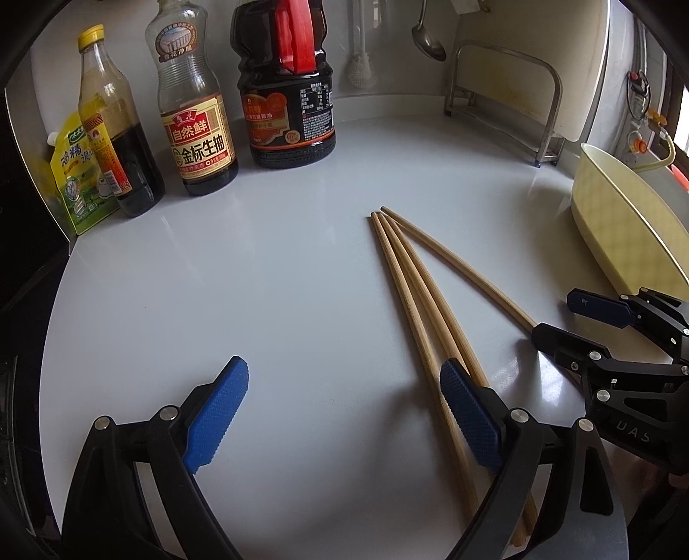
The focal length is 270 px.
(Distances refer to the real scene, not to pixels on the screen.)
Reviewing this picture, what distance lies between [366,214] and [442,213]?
0.217ft

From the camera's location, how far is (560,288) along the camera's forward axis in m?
0.158

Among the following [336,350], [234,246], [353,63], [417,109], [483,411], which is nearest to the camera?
[483,411]

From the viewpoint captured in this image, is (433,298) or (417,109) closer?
(433,298)

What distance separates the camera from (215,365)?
133 mm

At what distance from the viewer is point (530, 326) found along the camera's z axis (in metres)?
0.138

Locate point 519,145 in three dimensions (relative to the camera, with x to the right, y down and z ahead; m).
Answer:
(0.272, -0.222, 0.300)

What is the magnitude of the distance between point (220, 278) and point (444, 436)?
0.169m

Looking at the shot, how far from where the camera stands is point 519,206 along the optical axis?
0.723 ft

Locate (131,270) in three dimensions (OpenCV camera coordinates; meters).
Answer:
(-0.193, -0.015, 0.181)

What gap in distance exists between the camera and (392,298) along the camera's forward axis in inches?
6.22

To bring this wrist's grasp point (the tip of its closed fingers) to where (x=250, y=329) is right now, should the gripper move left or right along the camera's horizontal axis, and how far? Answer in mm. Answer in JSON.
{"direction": "left", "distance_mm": 55}

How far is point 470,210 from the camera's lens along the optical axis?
0.212 m

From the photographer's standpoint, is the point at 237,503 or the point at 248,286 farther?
the point at 248,286

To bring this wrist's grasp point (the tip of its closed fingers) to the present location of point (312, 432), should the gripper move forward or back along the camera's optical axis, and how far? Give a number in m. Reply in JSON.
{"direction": "back", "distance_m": 0.018}

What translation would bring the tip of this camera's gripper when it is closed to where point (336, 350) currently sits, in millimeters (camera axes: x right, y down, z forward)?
(-4, -1, 8)

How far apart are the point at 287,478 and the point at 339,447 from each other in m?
0.030

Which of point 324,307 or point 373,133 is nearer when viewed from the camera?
point 324,307

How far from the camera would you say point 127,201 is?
211 millimetres

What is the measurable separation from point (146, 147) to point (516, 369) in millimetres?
392

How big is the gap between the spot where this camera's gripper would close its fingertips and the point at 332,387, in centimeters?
1.7

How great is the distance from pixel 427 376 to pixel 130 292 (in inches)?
8.99

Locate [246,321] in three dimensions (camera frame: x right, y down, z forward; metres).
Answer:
(-0.059, 0.020, 0.150)

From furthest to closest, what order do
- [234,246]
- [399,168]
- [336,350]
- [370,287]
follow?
[399,168] → [234,246] → [370,287] → [336,350]

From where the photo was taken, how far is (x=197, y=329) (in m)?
0.147

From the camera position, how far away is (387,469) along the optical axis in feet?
0.330

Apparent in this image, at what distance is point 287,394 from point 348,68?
42.1cm
